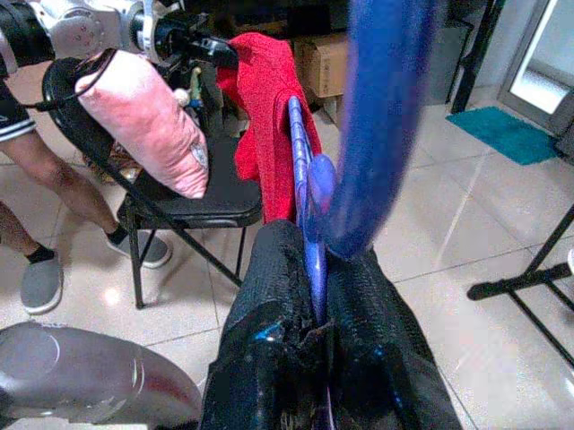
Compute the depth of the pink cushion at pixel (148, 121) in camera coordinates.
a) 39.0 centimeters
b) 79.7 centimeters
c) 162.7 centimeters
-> b)
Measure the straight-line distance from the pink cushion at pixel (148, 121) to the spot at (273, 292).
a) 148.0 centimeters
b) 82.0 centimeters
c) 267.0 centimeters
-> b)
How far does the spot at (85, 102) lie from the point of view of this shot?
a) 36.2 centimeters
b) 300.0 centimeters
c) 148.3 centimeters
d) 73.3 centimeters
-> d)
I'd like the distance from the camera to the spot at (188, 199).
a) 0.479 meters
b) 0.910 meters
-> b)
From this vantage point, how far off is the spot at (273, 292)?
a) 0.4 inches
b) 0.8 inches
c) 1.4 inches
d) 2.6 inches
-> d)
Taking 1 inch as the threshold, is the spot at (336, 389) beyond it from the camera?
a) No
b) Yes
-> b)
